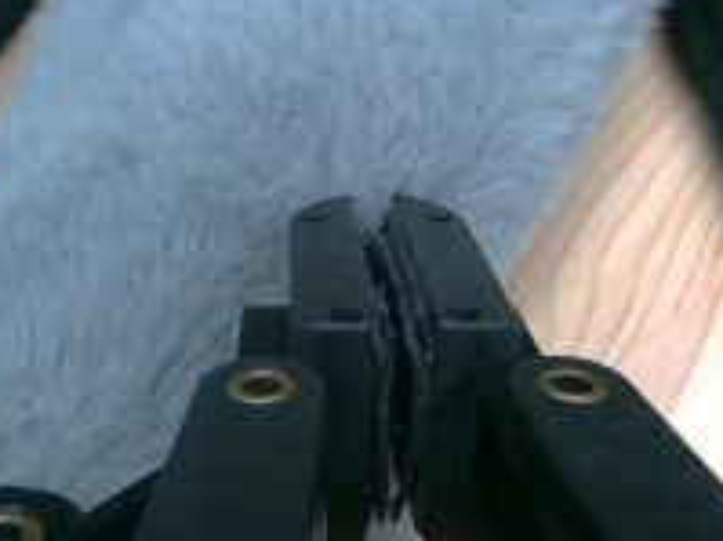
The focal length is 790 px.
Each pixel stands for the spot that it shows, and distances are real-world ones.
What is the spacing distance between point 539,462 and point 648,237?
0.282ft

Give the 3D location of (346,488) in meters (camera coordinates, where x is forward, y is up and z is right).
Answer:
(0.084, -0.023, -0.002)

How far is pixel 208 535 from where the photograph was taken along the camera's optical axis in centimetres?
5.7

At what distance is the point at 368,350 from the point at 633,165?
0.277 ft

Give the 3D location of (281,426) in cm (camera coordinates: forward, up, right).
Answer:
(7.0, -1.4, -0.7)

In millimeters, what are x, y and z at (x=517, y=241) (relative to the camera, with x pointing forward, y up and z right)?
(135, 5, 26)

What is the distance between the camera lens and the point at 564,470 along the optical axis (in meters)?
0.064

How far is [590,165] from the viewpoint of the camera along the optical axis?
14.7 centimetres

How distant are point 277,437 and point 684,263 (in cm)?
9.8

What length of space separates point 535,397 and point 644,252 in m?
0.077

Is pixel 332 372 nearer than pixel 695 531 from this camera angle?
No

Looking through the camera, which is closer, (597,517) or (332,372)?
(597,517)

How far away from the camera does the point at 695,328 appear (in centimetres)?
13.8

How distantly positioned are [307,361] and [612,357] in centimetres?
7.1

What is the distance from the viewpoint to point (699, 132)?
0.150 meters

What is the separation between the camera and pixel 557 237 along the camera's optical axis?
141 mm

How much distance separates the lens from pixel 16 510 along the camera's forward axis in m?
0.061

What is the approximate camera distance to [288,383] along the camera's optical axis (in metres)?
0.077

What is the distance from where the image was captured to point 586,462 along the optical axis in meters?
0.065

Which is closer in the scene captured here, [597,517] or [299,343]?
[597,517]

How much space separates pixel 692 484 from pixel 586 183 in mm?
91
